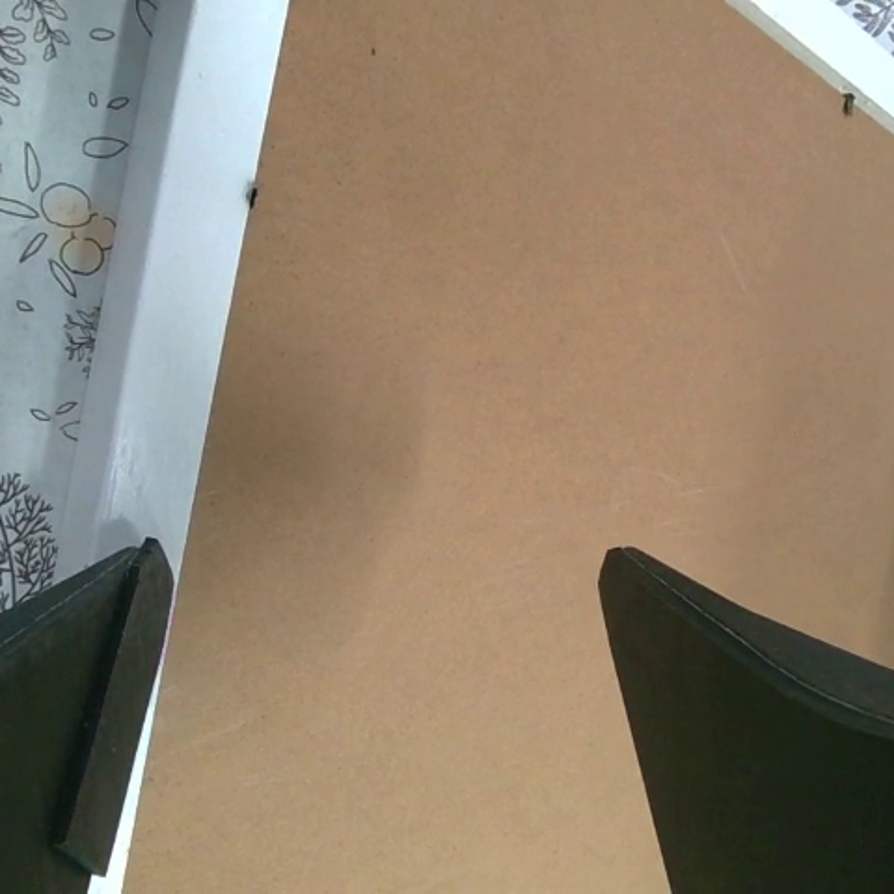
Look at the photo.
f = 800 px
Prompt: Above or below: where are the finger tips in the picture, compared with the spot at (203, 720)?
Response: above

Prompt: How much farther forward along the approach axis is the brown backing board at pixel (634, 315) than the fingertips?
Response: 0.096 m

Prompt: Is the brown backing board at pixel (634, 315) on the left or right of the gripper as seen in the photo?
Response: right

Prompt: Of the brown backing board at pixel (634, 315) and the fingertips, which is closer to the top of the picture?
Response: the brown backing board at pixel (634, 315)

